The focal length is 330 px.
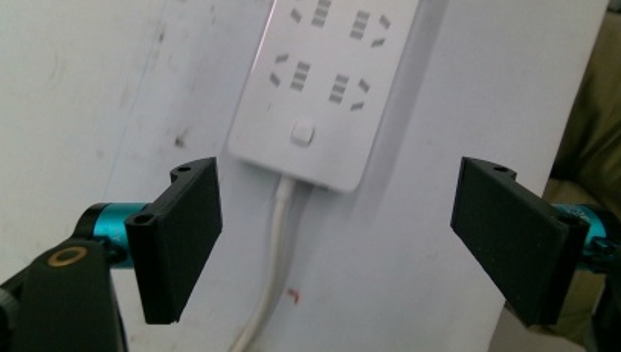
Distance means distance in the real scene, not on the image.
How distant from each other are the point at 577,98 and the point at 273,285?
378 mm

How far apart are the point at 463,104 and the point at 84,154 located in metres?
0.272

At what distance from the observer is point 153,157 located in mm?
235

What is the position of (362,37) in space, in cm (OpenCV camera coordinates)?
(3.2, -8.6, 20.4)

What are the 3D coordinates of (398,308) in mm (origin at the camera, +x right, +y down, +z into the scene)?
(63, 95, 237)

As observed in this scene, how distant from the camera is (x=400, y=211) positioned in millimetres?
236

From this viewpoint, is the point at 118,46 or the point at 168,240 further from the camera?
the point at 118,46

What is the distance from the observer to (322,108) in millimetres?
205

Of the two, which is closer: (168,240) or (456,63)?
(168,240)

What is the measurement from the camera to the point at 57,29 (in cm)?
23.2

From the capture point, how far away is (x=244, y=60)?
0.233 meters

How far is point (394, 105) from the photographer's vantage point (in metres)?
0.234

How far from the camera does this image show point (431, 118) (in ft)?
0.768

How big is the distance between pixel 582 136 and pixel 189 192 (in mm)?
448

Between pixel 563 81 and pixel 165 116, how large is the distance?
0.932 feet

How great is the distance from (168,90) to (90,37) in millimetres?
68

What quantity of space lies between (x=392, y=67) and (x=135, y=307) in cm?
24.3

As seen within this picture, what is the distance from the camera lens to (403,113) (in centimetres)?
23.4

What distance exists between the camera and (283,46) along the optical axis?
0.204 metres

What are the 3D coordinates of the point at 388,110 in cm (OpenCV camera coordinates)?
(5.5, -4.6, 23.4)
